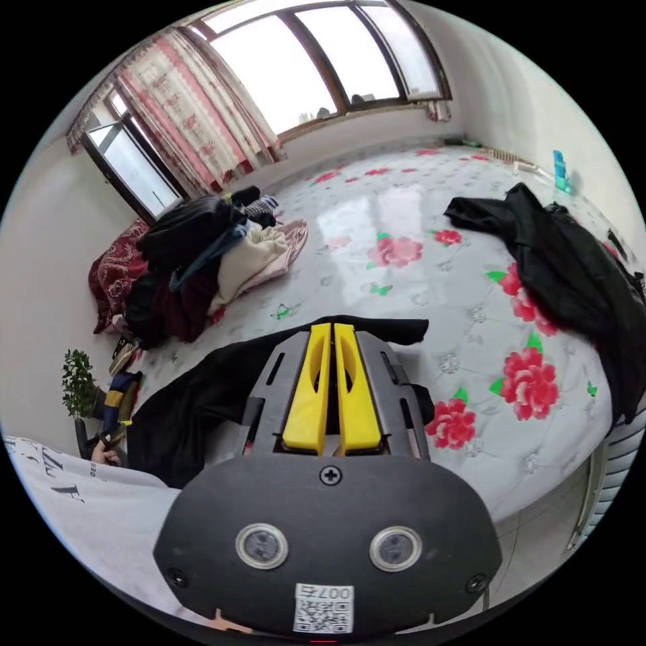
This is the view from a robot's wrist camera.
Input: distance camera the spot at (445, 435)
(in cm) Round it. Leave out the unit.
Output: 23
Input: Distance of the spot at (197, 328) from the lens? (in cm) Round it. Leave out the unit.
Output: 63
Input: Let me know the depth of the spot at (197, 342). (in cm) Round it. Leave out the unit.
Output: 62
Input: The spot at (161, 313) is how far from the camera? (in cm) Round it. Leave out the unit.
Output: 64
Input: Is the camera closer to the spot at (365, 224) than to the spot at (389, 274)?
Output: no
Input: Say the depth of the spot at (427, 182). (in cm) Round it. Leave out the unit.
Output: 65
